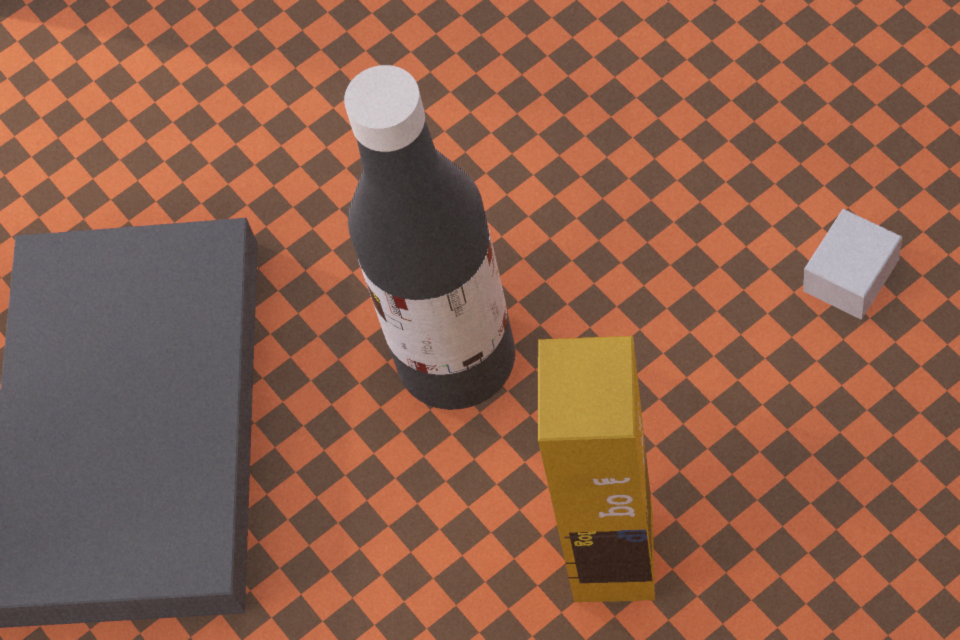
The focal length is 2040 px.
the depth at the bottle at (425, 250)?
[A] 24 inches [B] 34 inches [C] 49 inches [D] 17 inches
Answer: B
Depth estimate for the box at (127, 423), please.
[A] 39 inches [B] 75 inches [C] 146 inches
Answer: A
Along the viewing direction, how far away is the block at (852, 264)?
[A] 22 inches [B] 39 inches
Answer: B
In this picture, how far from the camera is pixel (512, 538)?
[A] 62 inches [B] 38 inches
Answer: B
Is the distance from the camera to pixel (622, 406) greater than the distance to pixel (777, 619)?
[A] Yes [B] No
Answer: B
